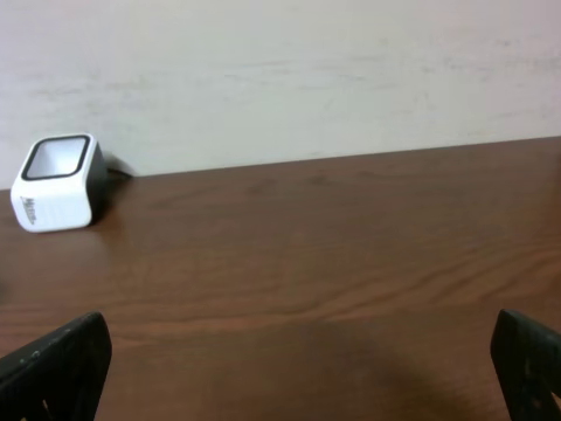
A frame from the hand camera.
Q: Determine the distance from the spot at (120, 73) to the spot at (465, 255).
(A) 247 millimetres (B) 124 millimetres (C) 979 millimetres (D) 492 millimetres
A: (D) 492 millimetres
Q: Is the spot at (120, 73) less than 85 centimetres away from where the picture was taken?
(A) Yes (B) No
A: (A) Yes
